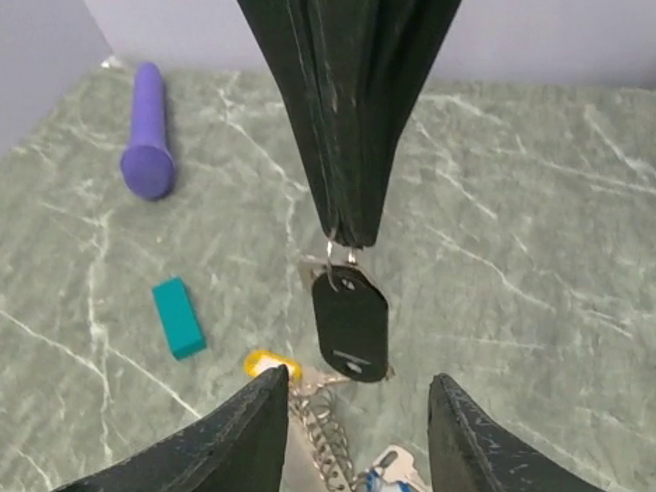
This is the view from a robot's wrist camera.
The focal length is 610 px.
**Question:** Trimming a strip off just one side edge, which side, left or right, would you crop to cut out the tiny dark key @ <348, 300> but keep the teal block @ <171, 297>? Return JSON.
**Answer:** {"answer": "right"}

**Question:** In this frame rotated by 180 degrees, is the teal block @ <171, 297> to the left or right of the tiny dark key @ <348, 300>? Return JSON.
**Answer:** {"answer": "right"}

